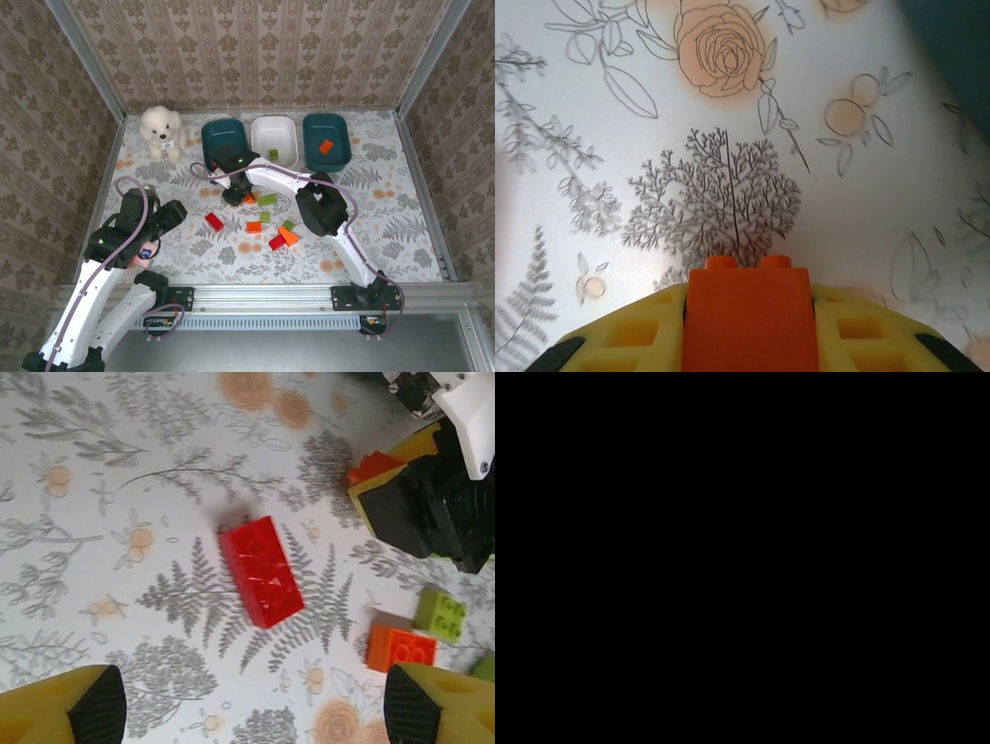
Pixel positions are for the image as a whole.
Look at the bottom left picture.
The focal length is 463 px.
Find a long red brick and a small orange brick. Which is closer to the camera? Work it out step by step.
Long red brick: pixel (263, 572), depth ≈ 28.5 cm
Small orange brick: pixel (401, 648), depth ≈ 33.2 cm
Compare the depths: 28.5 < 33.2
Answer: long red brick
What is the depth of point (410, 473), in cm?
26.5
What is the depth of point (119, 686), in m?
0.091
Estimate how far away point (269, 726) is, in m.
0.301
